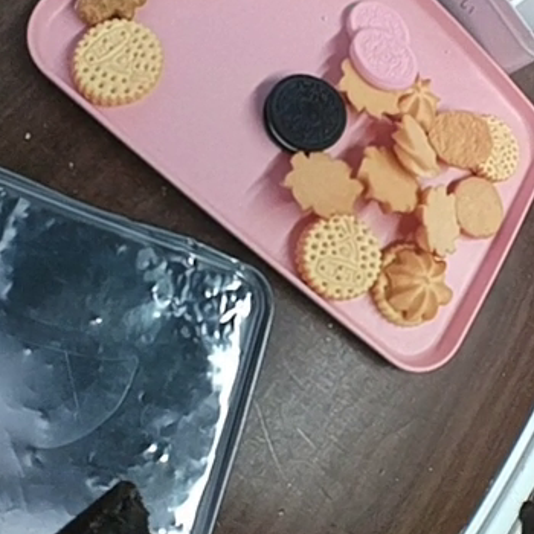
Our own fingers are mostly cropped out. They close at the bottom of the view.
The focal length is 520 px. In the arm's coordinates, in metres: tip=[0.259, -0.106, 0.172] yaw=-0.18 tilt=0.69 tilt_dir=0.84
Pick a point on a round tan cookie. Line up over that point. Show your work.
Round tan cookie: pixel (119, 57)
Where the gripper would land: (203, 403)
Error right in the image ~ -0.055 m
Error up in the image ~ 0.170 m
Image right, in the arm's axes = (cos(yaw), sin(yaw)) = (cos(-0.18), sin(-0.18)) = (0.984, -0.179)
Image up, in the arm's axes = (-sin(yaw), cos(yaw)) = (0.179, 0.984)
Move = error right * image right + error up * image up = -0.055 * (0.984, -0.179) + 0.170 * (0.179, 0.984) = (-0.024, 0.177) m
Goal = tip + move = (0.259, -0.106) + (-0.024, 0.177) = (0.235, 0.071) m
Length of the move = sqrt((-0.024)**2 + 0.177**2) = 0.179 m
Lined up already (within 0.02 m)? 0.179 >= 0.02, so no
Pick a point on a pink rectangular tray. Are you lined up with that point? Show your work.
Pink rectangular tray: pixel (237, 31)
Where the gripper would land: (203, 403)
Error right in the image ~ 0.007 m
Error up in the image ~ 0.203 m
Image right, in the arm's axes = (cos(yaw), sin(yaw)) = (cos(-0.18), sin(-0.18)) = (0.984, -0.179)
Image up, in the arm's axes = (-sin(yaw), cos(yaw)) = (0.179, 0.984)
Move = error right * image right + error up * image up = 0.007 * (0.984, -0.179) + 0.203 * (0.179, 0.984) = (0.043, 0.198) m
Goal = tip + move = (0.259, -0.106) + (0.043, 0.198) = (0.302, 0.092) m
Length of the move = sqrt(0.043**2 + 0.198**2) = 0.203 m
Lined up (within 0.02 m)? 0.203 >= 0.02, so no
